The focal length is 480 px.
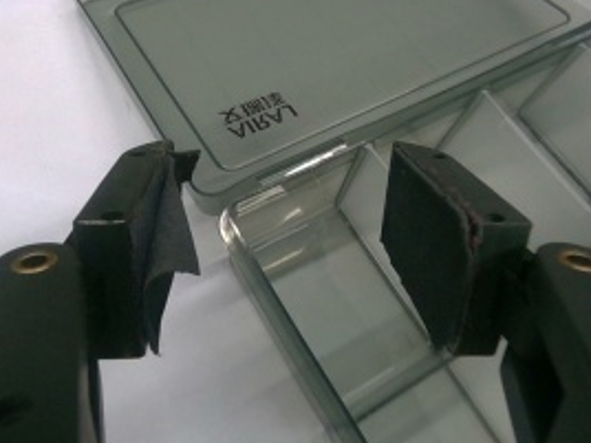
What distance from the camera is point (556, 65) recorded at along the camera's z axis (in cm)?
18.4

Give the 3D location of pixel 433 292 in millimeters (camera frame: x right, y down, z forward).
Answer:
(27, 14, 96)

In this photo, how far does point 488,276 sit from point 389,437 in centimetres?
9.0

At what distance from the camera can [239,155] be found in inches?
6.92

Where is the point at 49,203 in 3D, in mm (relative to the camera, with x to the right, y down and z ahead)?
(-90, -6, 167)

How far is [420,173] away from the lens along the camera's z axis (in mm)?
99

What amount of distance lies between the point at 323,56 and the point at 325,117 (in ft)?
0.115

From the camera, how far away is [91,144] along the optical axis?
0.180 m

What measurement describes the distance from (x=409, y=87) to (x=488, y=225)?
145 mm

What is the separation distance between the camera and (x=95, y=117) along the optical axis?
7.27 inches

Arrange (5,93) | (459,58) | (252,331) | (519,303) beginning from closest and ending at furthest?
(519,303) → (252,331) → (5,93) → (459,58)

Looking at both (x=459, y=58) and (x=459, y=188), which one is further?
(x=459, y=58)

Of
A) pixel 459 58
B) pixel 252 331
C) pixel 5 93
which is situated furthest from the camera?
pixel 459 58

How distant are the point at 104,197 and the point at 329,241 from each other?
10.6cm

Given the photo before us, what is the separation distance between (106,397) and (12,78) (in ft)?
0.439

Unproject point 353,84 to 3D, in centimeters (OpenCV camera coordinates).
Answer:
(2.5, -5.9, 20.8)

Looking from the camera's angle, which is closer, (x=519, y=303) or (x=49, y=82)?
(x=519, y=303)

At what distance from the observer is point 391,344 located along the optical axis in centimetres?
16.6

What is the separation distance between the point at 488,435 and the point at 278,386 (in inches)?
2.69

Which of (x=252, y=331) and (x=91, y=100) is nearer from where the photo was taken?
(x=252, y=331)

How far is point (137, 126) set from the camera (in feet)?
0.611

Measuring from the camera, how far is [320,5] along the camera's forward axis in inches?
8.92

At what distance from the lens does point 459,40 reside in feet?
0.753
